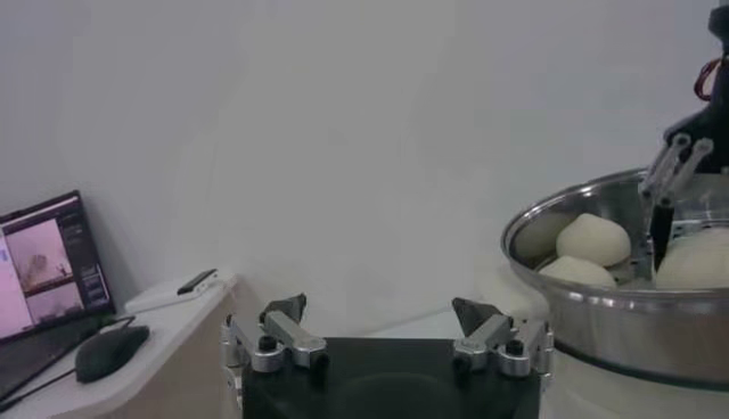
The straight-line distance between the surface at (44, 212) and the surface at (613, 47) is 105.5 centimeters.
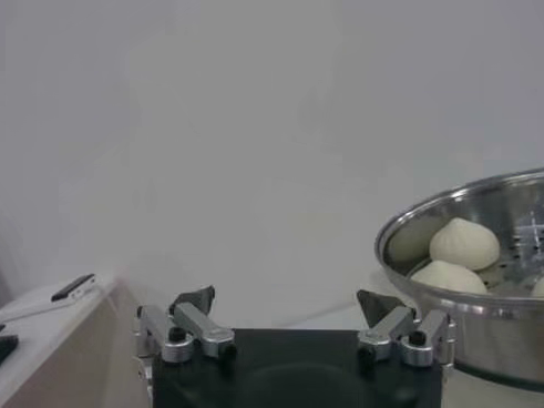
The straight-line distance between the surface at (408, 44) and the surface at (243, 262) is 47.4 centimeters.
